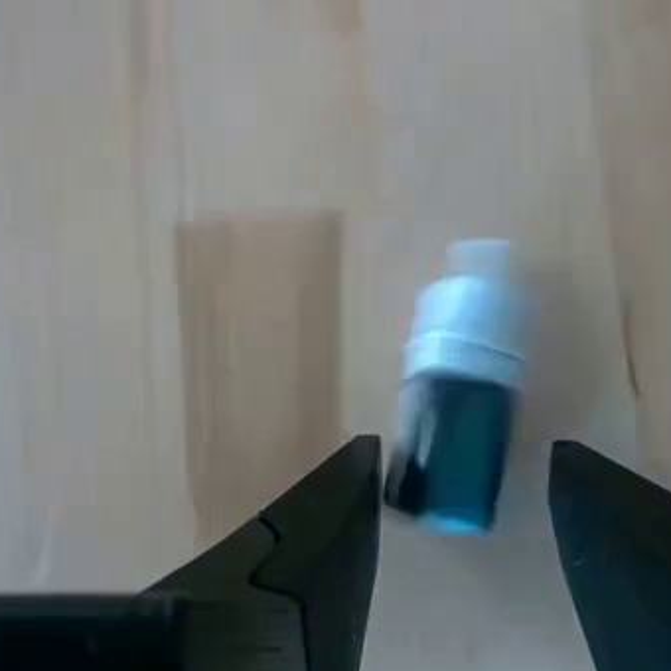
**I'd like to know the width of the dark white-capped vial.**
0.7 in

**i need the depth for the dark white-capped vial**
4.0 in

**Compute the real length of the dark white-capped vial.**
2.0 in

